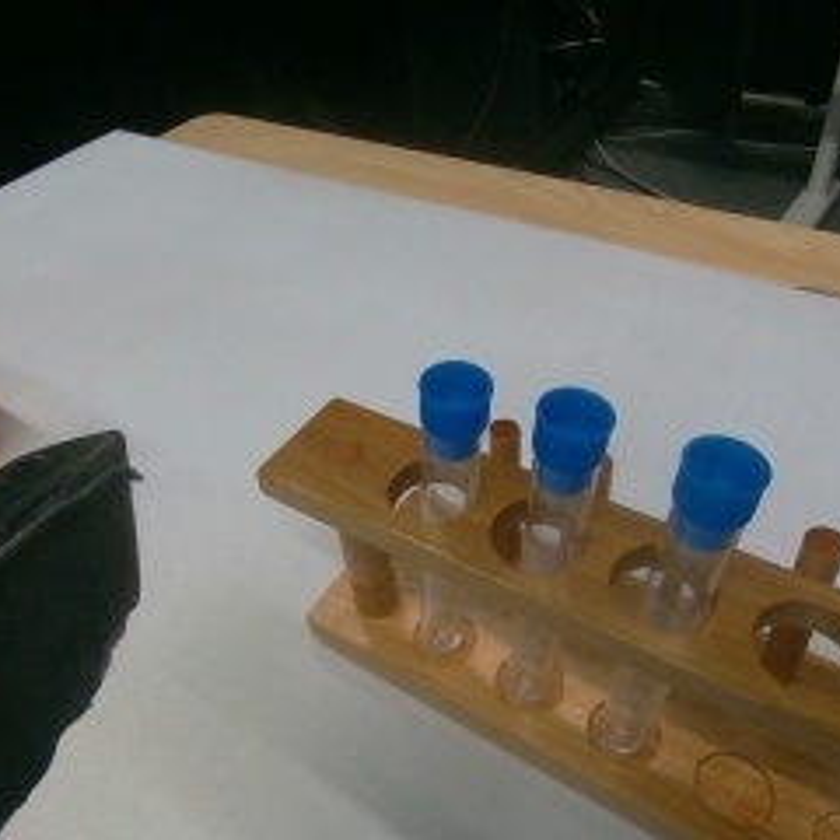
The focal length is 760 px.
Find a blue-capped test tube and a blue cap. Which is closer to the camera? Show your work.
Blue-capped test tube: at (722, 481), depth ≈ 13.9 cm
Blue cap: at (456, 386), depth ≈ 16.6 cm
Comparison: 13.9 < 16.6
Closer to the camera: blue-capped test tube
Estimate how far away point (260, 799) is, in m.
0.224
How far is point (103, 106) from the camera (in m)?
1.279
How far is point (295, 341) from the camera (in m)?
0.391
